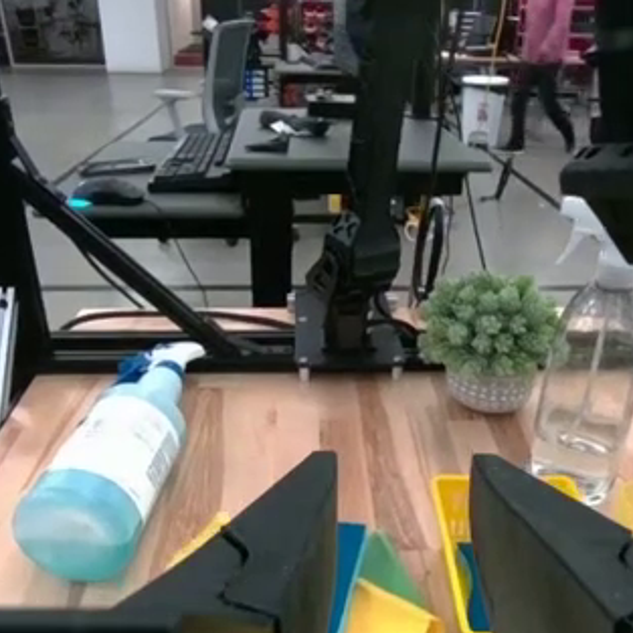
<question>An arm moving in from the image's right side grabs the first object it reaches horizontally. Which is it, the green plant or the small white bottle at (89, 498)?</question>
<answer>the green plant</answer>
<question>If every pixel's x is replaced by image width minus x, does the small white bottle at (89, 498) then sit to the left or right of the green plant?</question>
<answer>right</answer>
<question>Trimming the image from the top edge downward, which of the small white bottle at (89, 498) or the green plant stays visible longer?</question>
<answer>the small white bottle</answer>
